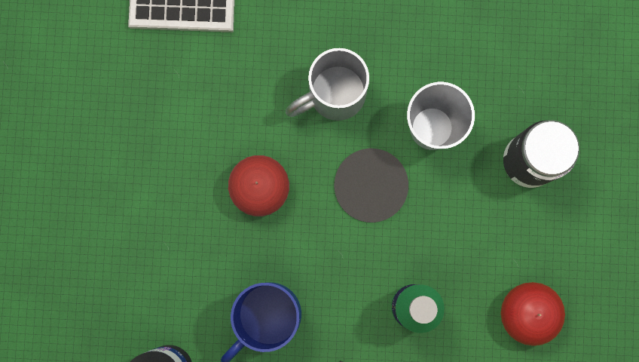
Straight-line distance, the spot at pixel 246,331 to the mug at 334,86: 0.32 m.
The cup at 440,116 appears at a camera distance of 1.34 m.
The z-distance from the camera to the spot at pixel 125,358 is 1.32 m.
From the viewpoint of this photo, the spot at pixel 322,91 is 1.35 m away.
The mug at 334,86 is at a depth of 1.35 m.
The distance between the lens and the spot at pixel 239,199 is 1.28 m.
As the crow flies, the spot at pixel 239,199 to the cup at 440,116 is 0.27 m.
In this image, the depth of the coaster at 371,185 is roughly 1.34 m.
